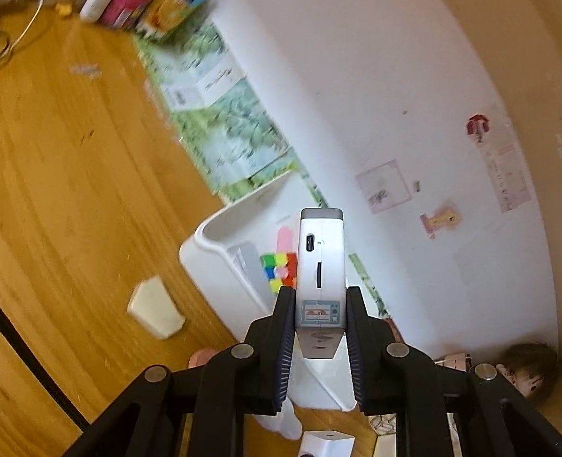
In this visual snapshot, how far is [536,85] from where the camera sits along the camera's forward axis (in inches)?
10.34

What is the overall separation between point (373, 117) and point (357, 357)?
1.311 feet

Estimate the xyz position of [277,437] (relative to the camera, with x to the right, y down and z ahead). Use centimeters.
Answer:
(-1.5, 28.6, 32.1)

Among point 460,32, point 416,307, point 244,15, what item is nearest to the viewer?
point 460,32

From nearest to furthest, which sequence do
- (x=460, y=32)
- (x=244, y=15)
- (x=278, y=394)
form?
(x=278, y=394) < (x=460, y=32) < (x=244, y=15)

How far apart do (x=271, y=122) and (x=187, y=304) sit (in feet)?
1.027

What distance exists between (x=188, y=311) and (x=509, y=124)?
20.19 inches

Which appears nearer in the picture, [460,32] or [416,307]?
[460,32]

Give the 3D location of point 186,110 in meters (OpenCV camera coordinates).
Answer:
(-0.166, -0.198, 0.447)

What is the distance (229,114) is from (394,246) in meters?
0.372

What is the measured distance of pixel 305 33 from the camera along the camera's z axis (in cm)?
38.1

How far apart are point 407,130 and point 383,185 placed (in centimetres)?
9.6

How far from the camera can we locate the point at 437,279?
457 mm

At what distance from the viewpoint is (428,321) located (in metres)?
0.498

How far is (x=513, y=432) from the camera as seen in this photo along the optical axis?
0.038 meters

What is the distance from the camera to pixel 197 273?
1.067 ft

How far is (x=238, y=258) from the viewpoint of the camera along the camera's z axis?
13.74 inches

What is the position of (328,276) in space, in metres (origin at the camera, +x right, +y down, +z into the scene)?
(0.018, 0.019, 0.109)

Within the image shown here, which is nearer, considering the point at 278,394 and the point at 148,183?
the point at 278,394

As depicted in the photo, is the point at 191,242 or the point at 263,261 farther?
the point at 263,261

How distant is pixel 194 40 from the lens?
1.490 ft

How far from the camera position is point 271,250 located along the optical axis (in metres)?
0.486

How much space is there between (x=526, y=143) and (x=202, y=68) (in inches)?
22.59
